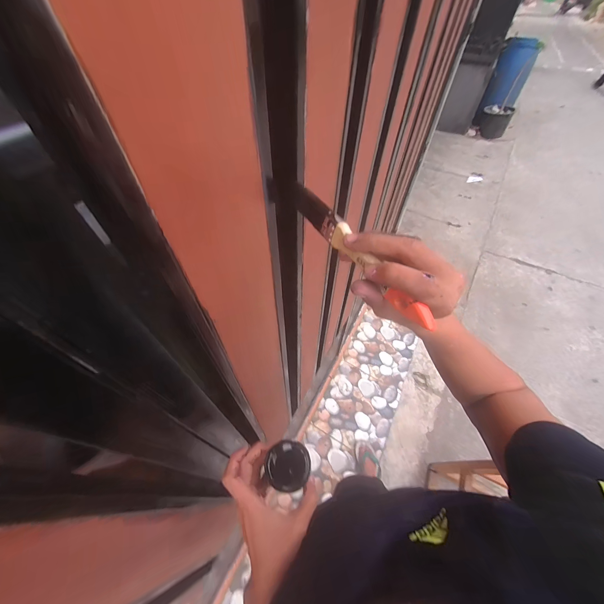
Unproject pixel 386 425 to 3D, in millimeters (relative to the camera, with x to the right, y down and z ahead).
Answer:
(452, 661, 1403)

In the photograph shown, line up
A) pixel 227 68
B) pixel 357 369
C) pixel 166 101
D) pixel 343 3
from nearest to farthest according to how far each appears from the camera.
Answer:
pixel 166 101 → pixel 227 68 → pixel 343 3 → pixel 357 369

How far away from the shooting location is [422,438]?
1404mm

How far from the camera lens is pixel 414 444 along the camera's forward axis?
1390 mm

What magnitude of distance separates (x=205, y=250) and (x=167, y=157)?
0.066 metres

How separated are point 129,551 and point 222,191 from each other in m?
0.542

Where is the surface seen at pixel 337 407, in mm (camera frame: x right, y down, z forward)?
(192, 565, 1397)

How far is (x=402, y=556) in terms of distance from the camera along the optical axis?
0.208 meters

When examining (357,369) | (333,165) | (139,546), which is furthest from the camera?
(357,369)

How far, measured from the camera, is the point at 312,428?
132.6 cm

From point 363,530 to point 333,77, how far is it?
44.7 cm

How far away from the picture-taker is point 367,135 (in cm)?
43.7

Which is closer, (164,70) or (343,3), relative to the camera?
(164,70)

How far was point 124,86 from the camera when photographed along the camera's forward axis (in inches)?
4.12

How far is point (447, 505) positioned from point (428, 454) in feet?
4.642

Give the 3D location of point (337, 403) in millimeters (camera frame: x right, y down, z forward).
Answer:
(191, 548, 1407)

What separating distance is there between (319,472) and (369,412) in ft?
1.334

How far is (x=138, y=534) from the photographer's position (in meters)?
0.412

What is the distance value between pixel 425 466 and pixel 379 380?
1.520 ft

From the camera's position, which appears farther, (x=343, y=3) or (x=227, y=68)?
(x=343, y=3)

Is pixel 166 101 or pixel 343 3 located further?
pixel 343 3

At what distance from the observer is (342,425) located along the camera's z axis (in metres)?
1.353

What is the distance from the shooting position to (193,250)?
175 mm
